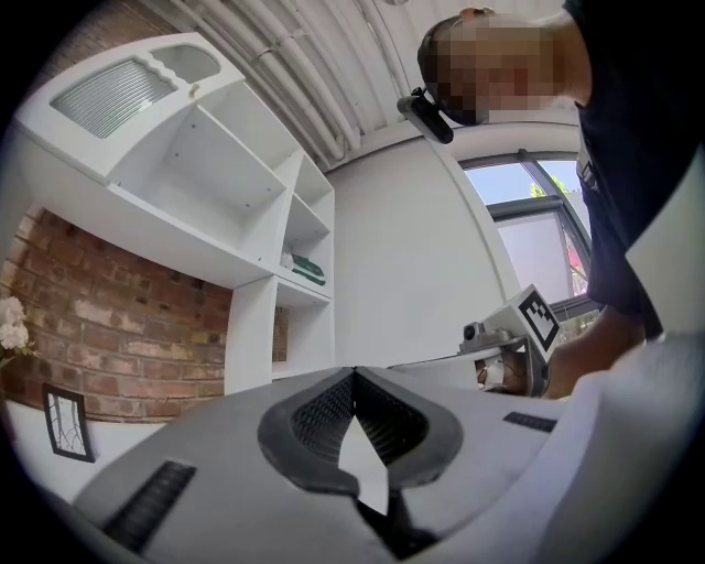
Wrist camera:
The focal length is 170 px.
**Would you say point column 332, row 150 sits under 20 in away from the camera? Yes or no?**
No

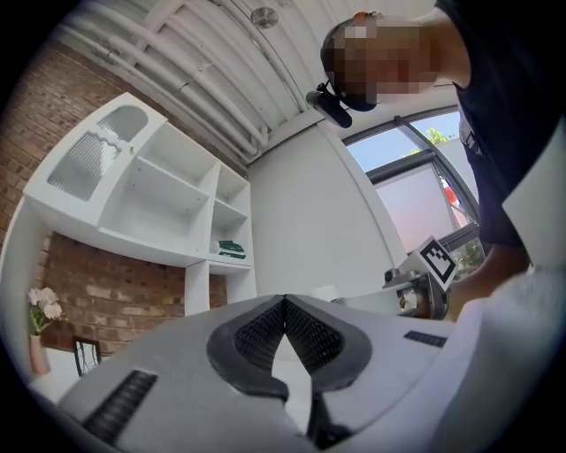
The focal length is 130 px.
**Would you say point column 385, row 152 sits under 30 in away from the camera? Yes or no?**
No

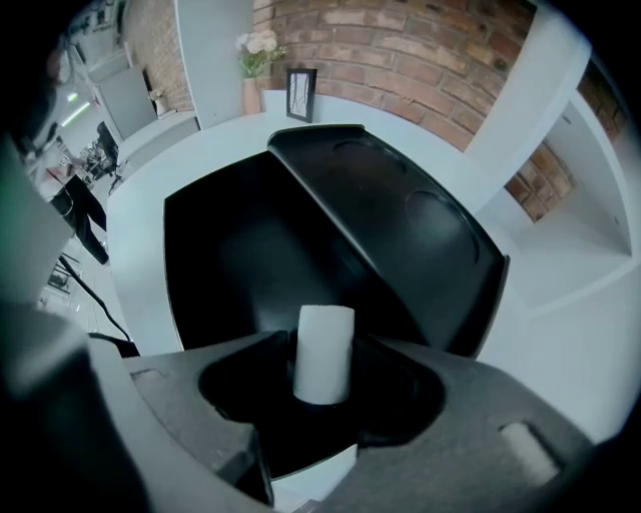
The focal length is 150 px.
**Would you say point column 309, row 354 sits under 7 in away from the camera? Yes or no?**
Yes

